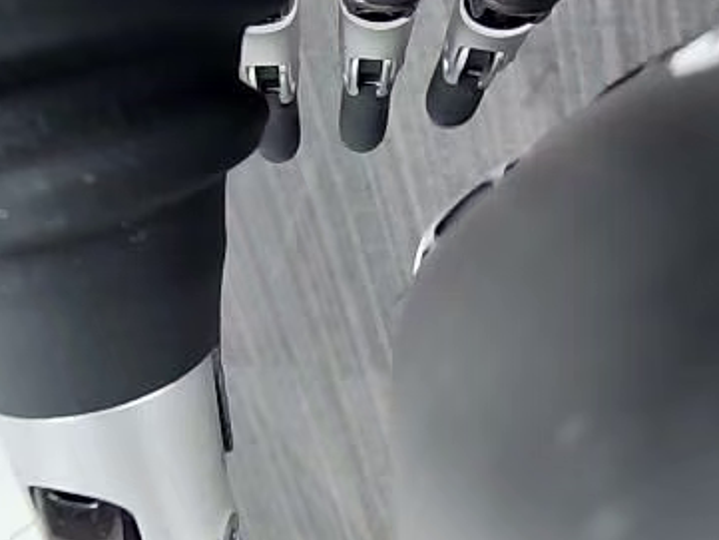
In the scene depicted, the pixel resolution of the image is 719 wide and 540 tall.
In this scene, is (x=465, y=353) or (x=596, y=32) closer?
(x=465, y=353)

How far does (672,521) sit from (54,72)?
10.6 centimetres

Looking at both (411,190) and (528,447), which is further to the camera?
(411,190)

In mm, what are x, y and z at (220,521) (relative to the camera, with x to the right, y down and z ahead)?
(-20, 36, 81)

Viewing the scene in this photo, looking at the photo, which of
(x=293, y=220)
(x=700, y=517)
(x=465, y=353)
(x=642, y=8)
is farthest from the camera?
(x=293, y=220)

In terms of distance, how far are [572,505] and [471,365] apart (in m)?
0.035

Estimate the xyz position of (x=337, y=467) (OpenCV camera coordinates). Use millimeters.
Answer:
(-39, 342, 1028)

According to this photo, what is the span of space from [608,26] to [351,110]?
1.669 feet

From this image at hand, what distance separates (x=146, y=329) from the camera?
0.064 meters

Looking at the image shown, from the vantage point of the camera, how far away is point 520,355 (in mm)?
127

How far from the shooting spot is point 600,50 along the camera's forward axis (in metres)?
0.620

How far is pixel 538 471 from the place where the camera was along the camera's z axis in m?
0.114

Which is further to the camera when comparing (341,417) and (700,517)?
(341,417)

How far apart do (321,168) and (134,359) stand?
0.783 meters

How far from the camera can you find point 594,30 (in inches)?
24.32

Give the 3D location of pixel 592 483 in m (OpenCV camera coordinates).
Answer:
(0.040, 0.037, 0.108)

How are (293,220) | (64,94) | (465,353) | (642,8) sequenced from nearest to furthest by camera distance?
(64,94) → (465,353) → (642,8) → (293,220)

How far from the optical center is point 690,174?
12.9 centimetres

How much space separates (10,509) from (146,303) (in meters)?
1.350

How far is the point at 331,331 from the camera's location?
927mm

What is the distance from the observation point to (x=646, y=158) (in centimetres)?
13.8

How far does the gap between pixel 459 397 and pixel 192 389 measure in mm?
74

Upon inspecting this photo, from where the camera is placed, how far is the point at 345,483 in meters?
1.034
